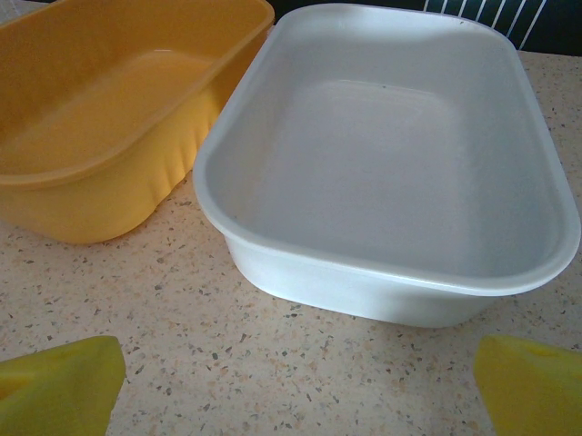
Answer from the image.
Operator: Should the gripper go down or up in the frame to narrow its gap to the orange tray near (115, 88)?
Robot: up
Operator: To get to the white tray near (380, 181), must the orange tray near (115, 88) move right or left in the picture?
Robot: right
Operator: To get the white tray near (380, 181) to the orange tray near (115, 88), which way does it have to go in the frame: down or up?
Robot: up
